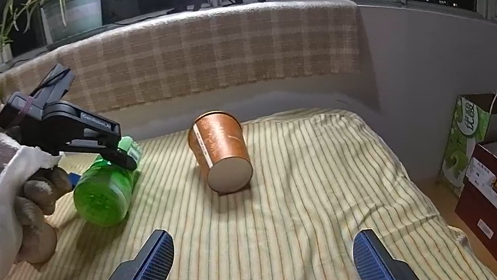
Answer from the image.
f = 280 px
In terms of distance to the camera, which is greater: the striped cloth at (292, 266) or the cup at (222, 152)? -> cup
Okay, and how long is the cup at (222, 152), in centimeters? Just the number. -> 10.3
Width of the cup at (222, 152) please. Measure in centimeters. Just the number. -> 5.7
For this image, determine the depth of the bottle at (105, 191). Measure in centimeters. Just the number. -> 25.1
